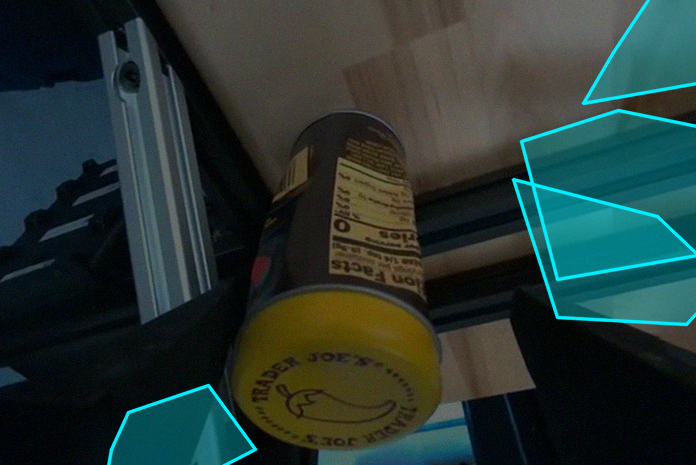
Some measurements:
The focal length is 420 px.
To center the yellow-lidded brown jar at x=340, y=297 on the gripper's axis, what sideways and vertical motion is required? 10 mm left, 9 mm up
